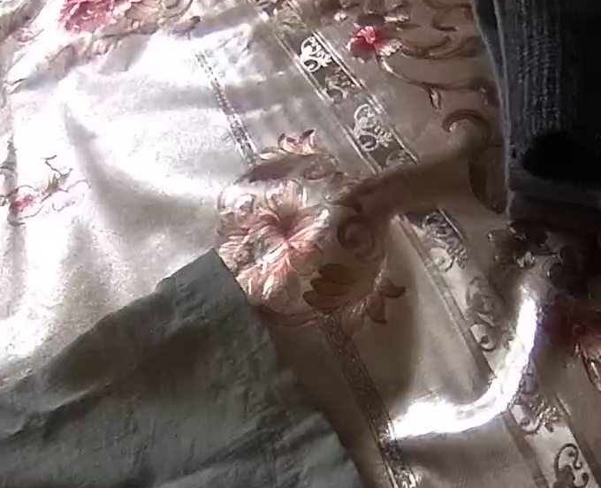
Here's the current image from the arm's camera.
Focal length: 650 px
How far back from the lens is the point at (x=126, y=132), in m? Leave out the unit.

0.363

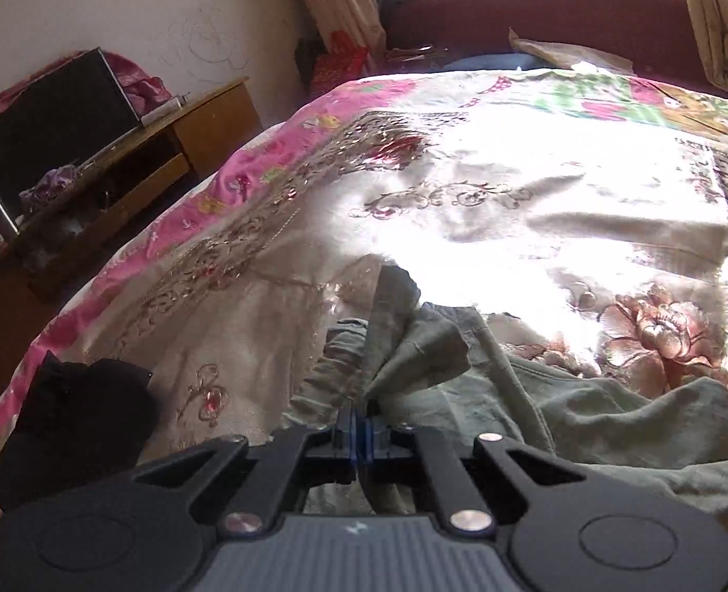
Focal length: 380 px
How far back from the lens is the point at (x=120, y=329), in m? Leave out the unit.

0.467

